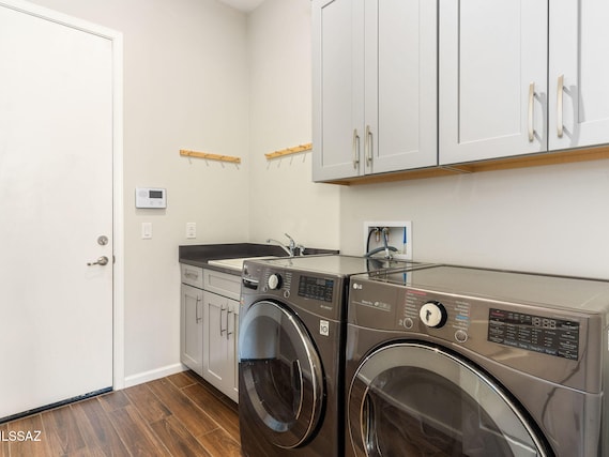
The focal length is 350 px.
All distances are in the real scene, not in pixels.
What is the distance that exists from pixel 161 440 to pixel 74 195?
157 centimetres

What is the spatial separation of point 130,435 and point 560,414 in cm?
197

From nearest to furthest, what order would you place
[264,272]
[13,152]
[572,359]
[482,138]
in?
[572,359]
[482,138]
[264,272]
[13,152]

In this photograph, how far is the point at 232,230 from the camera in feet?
9.79

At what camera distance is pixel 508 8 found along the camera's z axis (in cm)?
125

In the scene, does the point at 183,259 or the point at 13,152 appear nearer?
the point at 13,152

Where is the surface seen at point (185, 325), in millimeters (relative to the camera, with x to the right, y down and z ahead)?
(-904, 739, 2588)

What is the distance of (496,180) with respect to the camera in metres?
1.55

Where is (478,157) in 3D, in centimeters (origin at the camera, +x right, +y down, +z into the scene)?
(66, -27, 135)

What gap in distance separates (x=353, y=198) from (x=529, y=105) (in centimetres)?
107

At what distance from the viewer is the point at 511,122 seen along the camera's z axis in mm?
1263

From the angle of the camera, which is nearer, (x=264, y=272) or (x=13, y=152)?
(x=264, y=272)

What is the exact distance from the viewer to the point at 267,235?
9.43ft

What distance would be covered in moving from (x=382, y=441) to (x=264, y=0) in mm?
3130

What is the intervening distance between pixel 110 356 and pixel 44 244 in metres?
0.87

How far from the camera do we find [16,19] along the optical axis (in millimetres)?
1971

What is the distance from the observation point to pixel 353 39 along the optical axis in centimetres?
174

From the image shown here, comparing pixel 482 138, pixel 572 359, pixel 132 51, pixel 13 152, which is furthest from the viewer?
pixel 132 51

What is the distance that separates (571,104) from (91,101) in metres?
2.56

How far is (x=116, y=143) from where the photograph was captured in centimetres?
235

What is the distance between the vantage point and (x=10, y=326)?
77.5 inches

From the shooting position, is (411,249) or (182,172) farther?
(182,172)

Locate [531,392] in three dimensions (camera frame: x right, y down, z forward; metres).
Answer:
(0.51, 0.37, 0.80)
